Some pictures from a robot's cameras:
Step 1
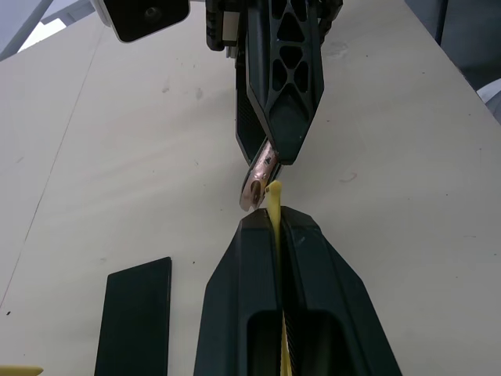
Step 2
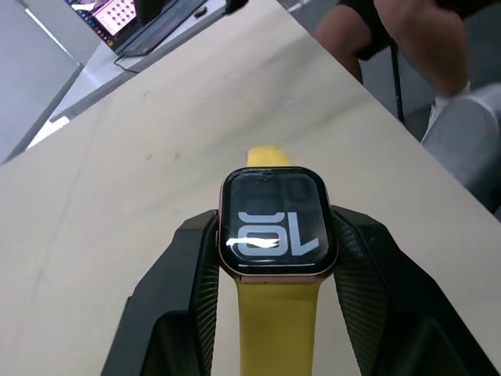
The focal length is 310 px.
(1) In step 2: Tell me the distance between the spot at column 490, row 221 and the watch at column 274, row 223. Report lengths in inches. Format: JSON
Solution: {"value_in": 5.5}
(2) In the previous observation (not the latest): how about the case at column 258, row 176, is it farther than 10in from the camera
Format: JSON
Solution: {"value": false}
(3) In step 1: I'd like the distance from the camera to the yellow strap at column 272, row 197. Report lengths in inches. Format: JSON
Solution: {"value_in": 3.6}
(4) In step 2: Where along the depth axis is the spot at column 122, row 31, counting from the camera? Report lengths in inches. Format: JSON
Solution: {"value_in": 40.0}
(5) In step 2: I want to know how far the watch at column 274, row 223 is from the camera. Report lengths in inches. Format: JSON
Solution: {"value_in": 3.4}
